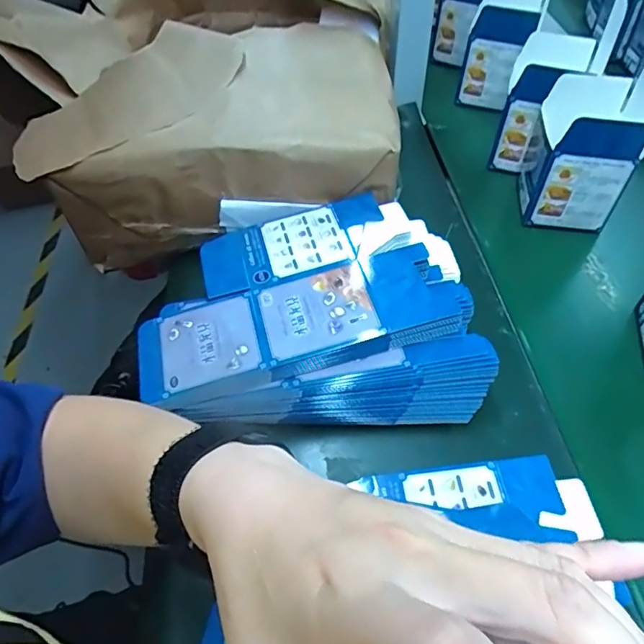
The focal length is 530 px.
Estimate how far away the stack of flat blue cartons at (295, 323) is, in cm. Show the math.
Opposite edges: (138, 357), (498, 357)
Real size ≈ 30.5 cm
Size in the image = 498 − 138 = 360 px
Distance from the camera = focal length × real size ÷ size in the image = 530 × 30.5 ÷ 360 = 44.9 cm
